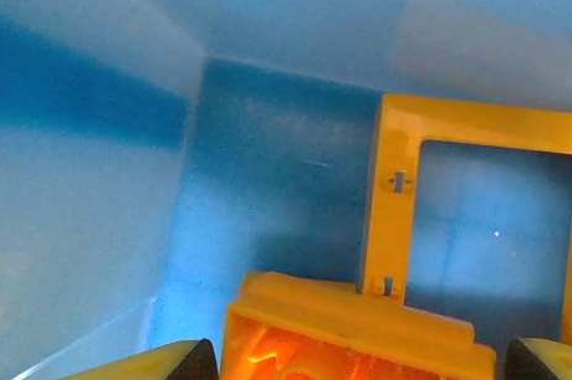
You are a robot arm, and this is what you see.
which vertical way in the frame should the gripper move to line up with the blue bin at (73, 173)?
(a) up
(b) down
(a)

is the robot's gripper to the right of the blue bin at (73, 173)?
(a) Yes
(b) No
(a)

